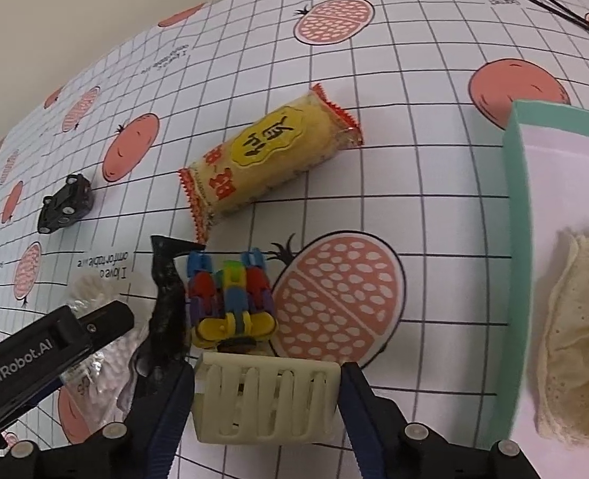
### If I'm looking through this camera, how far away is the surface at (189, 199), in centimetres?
18.7 cm

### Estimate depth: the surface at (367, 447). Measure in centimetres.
7.4 cm

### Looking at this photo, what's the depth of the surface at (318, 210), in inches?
6.6 in

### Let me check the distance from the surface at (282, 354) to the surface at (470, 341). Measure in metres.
0.087 m

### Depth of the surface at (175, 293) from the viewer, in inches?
5.4 in

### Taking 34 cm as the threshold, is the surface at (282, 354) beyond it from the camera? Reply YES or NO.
NO

